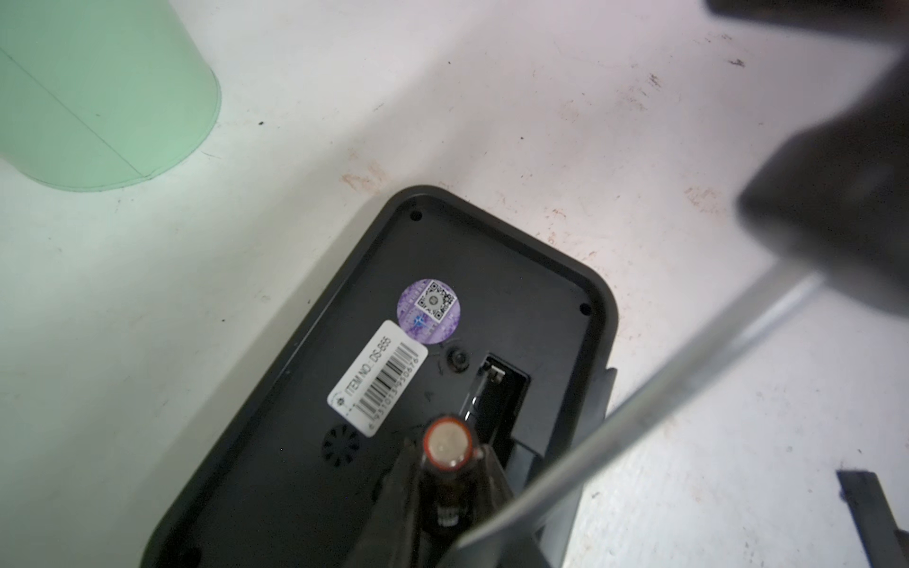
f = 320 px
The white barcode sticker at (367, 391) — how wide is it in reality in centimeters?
2.1

